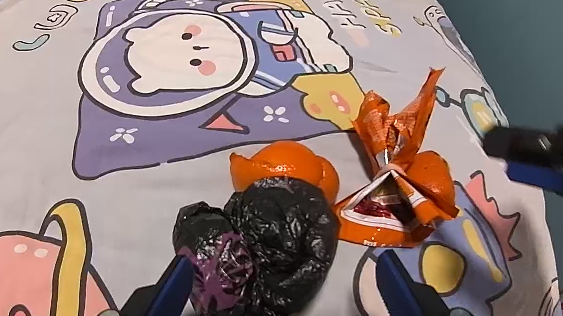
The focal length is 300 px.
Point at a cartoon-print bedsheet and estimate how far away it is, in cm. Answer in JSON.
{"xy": [43, 124], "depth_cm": 17.2}
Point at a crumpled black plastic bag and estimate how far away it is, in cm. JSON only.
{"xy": [264, 249], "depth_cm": 12.4}
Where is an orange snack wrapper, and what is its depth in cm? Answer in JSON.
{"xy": [390, 163], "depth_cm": 19.2}
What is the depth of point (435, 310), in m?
0.08
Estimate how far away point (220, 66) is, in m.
0.24
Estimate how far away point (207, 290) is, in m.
0.12
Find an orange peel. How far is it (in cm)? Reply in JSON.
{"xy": [284, 167], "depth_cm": 16.2}
